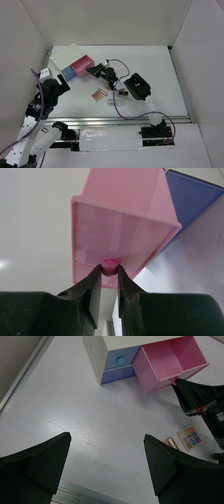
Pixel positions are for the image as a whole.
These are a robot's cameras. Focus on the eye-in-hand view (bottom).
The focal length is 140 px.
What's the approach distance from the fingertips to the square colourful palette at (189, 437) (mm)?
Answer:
Something like 162 millimetres.
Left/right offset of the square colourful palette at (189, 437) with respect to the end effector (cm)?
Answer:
25.7 centimetres to the right or so.
